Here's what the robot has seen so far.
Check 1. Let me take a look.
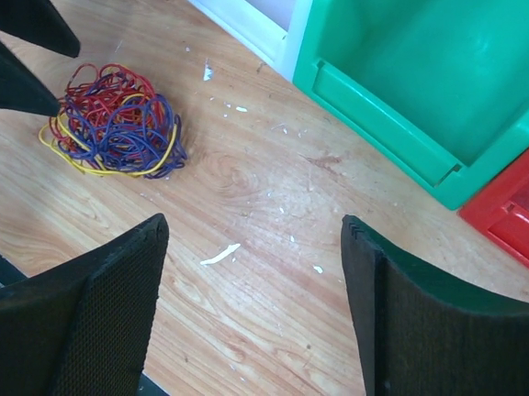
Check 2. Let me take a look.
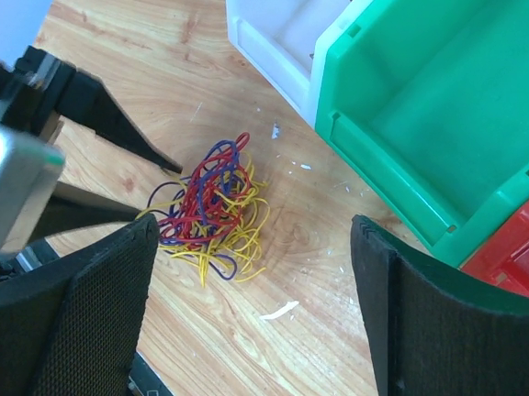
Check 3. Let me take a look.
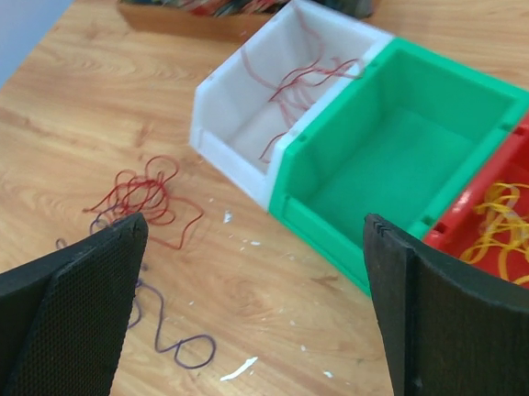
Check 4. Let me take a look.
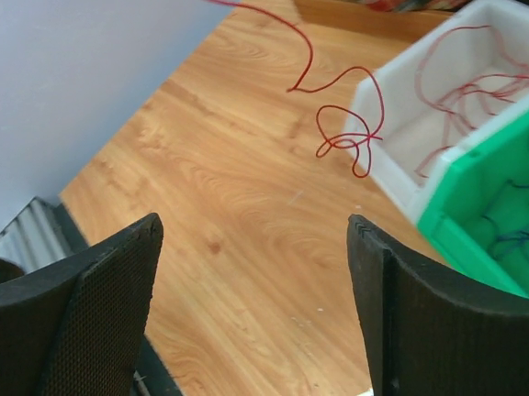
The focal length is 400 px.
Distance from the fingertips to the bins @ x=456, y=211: 21 centimeters.
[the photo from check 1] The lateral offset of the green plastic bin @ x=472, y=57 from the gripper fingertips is 13 centimeters to the right.
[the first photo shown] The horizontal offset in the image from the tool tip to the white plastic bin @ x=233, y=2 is 2 centimeters to the left.
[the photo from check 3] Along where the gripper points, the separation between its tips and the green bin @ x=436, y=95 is 19 centimeters.
